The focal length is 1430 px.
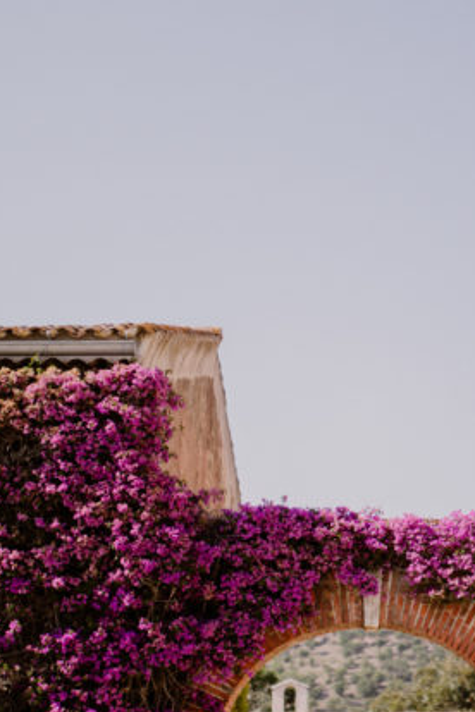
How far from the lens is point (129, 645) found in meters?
13.0

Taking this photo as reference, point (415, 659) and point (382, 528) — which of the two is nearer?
point (382, 528)

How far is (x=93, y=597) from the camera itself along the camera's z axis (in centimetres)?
1318

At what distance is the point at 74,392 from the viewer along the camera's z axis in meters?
13.9

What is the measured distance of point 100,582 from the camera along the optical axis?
43.4 feet

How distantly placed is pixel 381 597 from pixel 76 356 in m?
3.93

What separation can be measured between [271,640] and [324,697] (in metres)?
48.3

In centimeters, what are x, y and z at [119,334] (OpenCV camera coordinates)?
(-118, -21, 1451)

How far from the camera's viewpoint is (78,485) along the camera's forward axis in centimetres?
1352

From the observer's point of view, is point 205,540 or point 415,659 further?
point 415,659

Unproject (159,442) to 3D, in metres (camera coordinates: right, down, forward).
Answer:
(-0.75, 0.84, 13.81)

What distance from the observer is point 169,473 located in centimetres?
1423

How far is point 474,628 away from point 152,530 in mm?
3164

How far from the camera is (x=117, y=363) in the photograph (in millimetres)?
14578

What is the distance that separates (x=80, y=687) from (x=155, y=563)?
4.23 feet

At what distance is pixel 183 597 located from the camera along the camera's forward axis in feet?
43.7

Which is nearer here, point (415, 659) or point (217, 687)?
point (217, 687)

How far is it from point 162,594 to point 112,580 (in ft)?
1.69

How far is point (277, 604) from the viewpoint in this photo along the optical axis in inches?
524

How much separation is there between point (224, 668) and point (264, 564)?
1.02m

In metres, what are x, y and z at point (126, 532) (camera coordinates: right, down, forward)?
(-1.02, 1.63, 13.27)
